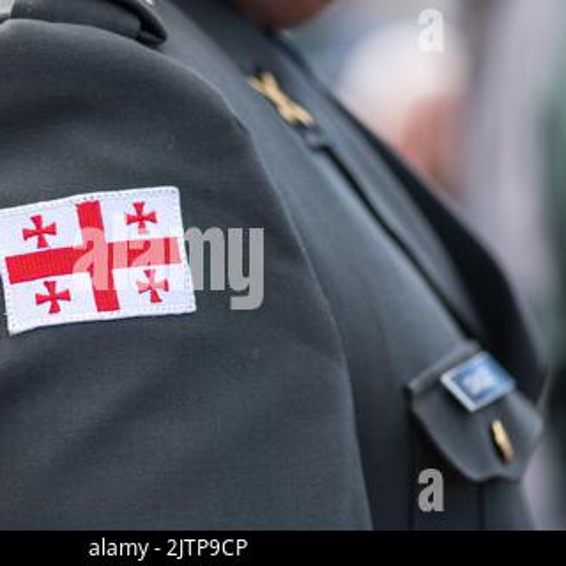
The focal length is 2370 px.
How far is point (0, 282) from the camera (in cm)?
92.8
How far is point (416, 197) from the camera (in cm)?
130.7
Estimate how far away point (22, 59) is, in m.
0.944
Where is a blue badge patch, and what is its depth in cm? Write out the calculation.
Pixel: (478, 382)
Endpoints: (444, 384), (515, 381)
Span in the image = sqrt((515 - 444)**2 + (384 - 381)**2) = 71 px
Physical span ~ 3.4 cm
Depth = focal length * physical span / span in the image = 2370 * 3.4 / 71 = 113.5 cm
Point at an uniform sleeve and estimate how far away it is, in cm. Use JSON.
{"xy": [68, 377], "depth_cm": 91.9}
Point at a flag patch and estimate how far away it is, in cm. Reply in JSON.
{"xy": [92, 259], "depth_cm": 93.2}
